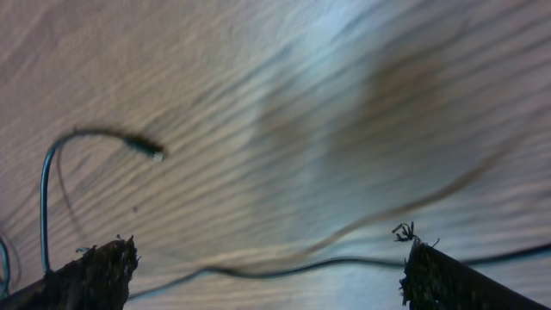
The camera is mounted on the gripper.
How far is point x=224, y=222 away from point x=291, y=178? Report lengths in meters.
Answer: 0.068 meters
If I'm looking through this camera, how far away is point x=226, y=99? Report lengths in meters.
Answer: 0.181 meters
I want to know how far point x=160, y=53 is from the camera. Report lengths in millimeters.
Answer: 184 millimeters
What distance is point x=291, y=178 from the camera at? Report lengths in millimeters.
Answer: 186 millimeters
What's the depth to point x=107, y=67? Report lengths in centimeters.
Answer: 20.0 centimeters
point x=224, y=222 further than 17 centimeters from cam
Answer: yes
